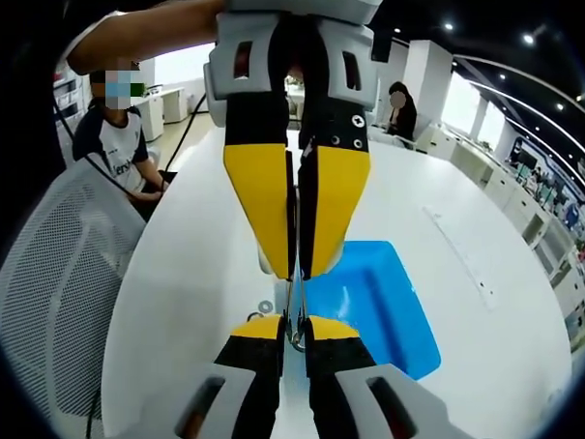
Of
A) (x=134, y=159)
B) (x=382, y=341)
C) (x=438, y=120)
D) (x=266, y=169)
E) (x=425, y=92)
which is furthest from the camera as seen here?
(x=438, y=120)

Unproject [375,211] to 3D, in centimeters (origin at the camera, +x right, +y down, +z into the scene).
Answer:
(16.1, -1.7, 37.5)

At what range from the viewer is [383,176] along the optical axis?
1.655ft

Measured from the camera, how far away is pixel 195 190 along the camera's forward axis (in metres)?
0.363

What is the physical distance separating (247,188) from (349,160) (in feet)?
0.121

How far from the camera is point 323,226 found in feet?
0.231

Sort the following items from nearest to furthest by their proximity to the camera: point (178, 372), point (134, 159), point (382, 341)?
point (178, 372)
point (382, 341)
point (134, 159)

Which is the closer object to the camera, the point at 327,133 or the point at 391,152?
the point at 327,133

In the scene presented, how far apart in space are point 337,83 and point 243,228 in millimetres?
259

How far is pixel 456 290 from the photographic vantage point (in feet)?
0.795

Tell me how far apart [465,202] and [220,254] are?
715 mm

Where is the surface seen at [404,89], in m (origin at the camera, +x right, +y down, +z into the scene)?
(1.125, -1.336, 1.538)

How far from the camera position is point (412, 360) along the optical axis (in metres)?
0.151

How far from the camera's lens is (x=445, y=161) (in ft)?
2.673

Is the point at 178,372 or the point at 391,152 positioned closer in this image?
the point at 178,372

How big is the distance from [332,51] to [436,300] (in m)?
0.319

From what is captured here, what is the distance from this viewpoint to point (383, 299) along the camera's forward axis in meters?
0.223

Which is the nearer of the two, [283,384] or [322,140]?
[322,140]

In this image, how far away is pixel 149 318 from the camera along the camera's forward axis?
6.70 inches

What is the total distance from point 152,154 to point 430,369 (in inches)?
47.55

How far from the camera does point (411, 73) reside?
9.087 ft

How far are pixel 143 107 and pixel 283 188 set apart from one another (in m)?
3.415

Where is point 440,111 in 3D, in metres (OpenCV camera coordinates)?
(3.066, -2.293, 2.999)
